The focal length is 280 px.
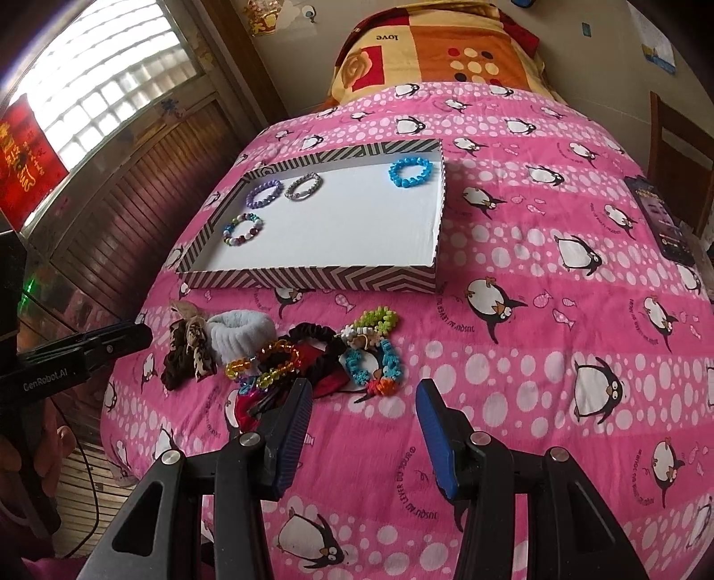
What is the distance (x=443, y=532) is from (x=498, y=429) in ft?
0.26

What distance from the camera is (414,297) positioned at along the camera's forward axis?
0.753 feet

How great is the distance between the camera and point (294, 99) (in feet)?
2.35

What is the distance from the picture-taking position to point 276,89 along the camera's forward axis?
679 millimetres

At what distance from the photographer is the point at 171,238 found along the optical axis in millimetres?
535

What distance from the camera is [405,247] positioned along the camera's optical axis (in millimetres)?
260

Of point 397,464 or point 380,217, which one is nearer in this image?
point 397,464

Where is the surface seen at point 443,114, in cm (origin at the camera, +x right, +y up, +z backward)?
(14.8, 35.7, -37.2)

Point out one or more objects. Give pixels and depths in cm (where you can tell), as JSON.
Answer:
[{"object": "black scrunchie", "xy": [319, 345], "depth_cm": 22.9}, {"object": "white fluffy scrunchie", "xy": [241, 335], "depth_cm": 20.2}, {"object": "striped tray", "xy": [312, 278], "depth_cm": 24.2}, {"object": "amber bead bracelet", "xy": [279, 357]}, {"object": "dark phone", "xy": [660, 219]}]

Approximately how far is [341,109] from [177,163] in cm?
42.1

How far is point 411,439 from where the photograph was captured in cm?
17.3

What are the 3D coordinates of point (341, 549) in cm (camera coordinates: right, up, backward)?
(-1.3, -16.2, -14.0)

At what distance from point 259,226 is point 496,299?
308mm

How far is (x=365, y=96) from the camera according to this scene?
46.9cm

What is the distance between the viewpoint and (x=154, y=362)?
0.948 ft

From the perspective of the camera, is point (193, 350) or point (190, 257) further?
point (190, 257)

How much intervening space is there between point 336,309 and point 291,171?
0.28m
